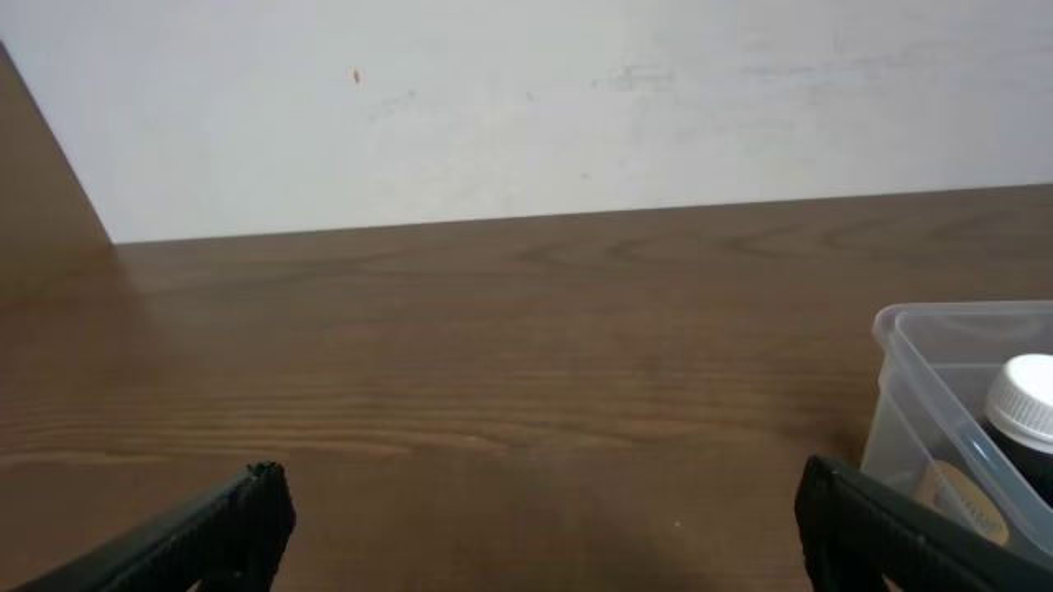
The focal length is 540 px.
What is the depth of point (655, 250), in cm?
52.9
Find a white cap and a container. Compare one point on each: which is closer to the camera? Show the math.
White cap: pixel (1017, 410), depth ~ 17.9 cm
Container: pixel (948, 342), depth ~ 25.1 cm
Comparison: 17.9 < 25.1
Closer: white cap
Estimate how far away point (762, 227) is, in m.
0.552
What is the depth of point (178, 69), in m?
0.549
